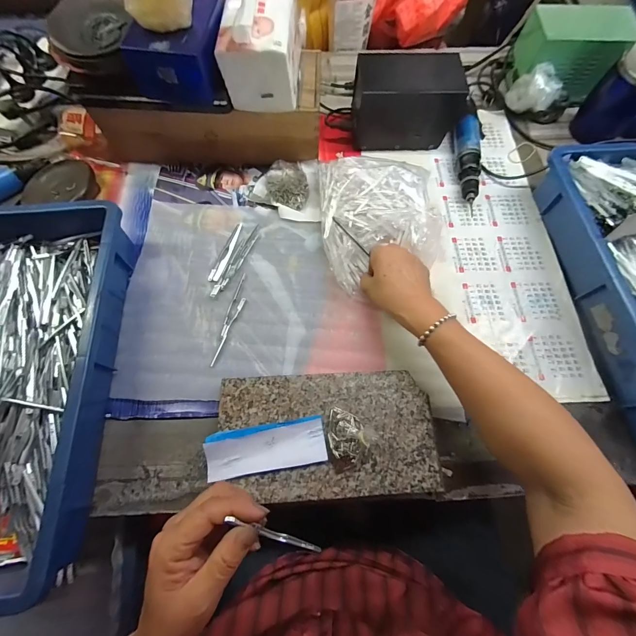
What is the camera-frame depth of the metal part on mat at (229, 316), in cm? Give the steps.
Opposite edges: (244, 273), (211, 367)
Physical size parallel to the image plane ≈ 13.6 cm
Size in pixels = √((244 - 211)² + (367 - 273)²) = 100 px
Focal length ≈ 310 px
Distance = focal length · physical size / size in pixels = 310 · 13.6 / 100 = 42.2 cm
